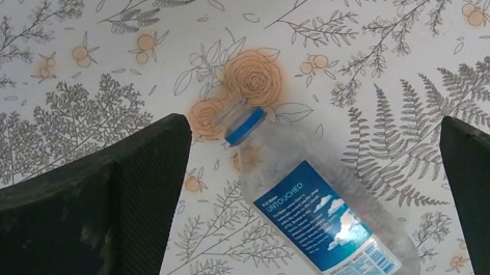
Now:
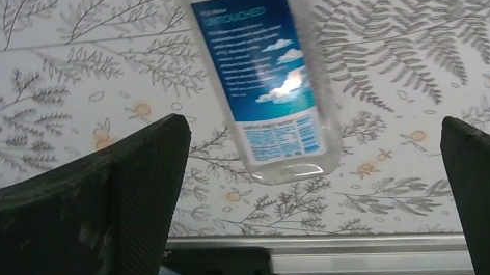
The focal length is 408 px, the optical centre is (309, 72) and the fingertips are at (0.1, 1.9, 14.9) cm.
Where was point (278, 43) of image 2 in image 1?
[322, 201]
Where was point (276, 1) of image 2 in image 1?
[307, 174]
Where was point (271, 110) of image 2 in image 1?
[342, 251]
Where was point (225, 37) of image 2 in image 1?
[285, 214]
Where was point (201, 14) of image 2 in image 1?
[263, 205]
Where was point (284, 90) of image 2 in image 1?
[343, 232]
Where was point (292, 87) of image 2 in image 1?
[348, 227]
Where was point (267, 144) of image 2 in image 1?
out of view
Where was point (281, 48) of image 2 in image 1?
[326, 203]
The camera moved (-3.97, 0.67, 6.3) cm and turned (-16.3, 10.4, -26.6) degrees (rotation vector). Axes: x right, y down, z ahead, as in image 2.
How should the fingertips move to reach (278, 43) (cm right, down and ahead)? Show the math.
Same point in image 1: (322, 201)
Lens distortion: small
Without the rotation = (322, 201) rotated by (16.3, -10.4, 26.6) degrees = (219, 62)
Disparity in x = 219 - 278 = -59 px
Pixels from centre = 219 - 309 = -90 px
Depth = (focal length * move right - pixels from centre * move ahead) / disparity = (408 * (-3.97) - (-90) * 6.3) / (-59) = (-1619.76 - (-567)) / (-59) = -1052.76 / (-59) = 17.8 cm
Right of the camera = (x - centre x) * depth / focal length = (278 - 309) * 17.8 / 408 = -1.4 cm
Down from the camera = (y - centre y) * depth / focal length = (43 - 72) * 17.8 / 408 = -1.3 cm
Offset = (right, down, depth) - fingertips = (-1.4, -1.3, 17.8) - (0.1, 1.9, 14.9) = (-1.5, -3.2, 2.9) cm
Is that point where the fingertips would close? no
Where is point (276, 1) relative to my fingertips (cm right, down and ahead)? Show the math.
Same point in image 1: (307, 174)
Lens distortion: small
Without the rotation = (307, 174) rotated by (16.3, -10.4, 26.6) degrees = (216, 32)
Disparity in x = 216 - 276 = -60 px
Pixels from centre = 216 - 309 = -93 px
Depth = (focal length * move right - pixels from centre * move ahead) / disparity = (408 * (-3.97) - (-93) * 6.3) / (-60) = (-1619.76 - (-585.9)) / (-60) = -1033.86 / (-60) = 17.2 cm
Right of the camera = (x - centre x) * depth / focal length = (276 - 309) * 17.2 / 408 = -1.4 cm
Down from the camera = (y - centre y) * depth / focal length = (1 - 72) * 17.2 / 408 = -3.0 cm
Offset = (right, down, depth) - fingertips = (-1.4, -3.0, 17.2) - (0.1, 1.9, 14.9) = (-1.5, -4.9, 2.3) cm
Is that point where the fingertips would close? no
